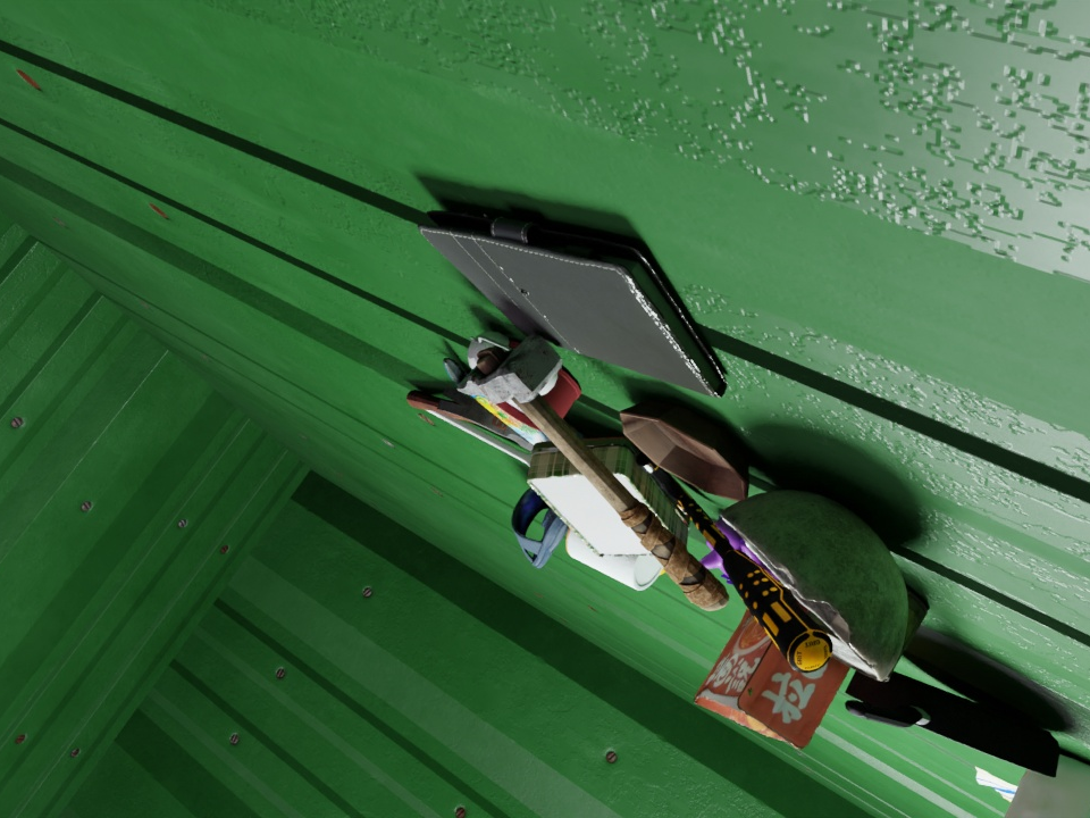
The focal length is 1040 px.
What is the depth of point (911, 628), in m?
0.915
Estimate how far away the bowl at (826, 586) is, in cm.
82.9
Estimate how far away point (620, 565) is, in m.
1.274
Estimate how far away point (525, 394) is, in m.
0.888
